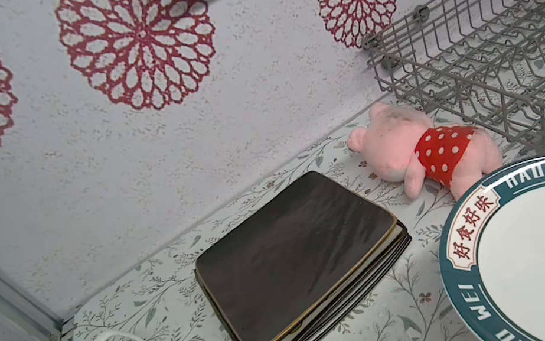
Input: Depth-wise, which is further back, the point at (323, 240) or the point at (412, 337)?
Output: the point at (323, 240)
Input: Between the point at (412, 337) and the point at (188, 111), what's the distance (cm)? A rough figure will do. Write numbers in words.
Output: fifty centimetres
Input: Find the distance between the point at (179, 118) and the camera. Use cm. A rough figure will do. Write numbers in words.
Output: seventy-one centimetres
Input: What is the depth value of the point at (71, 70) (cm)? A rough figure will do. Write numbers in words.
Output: sixty-four centimetres
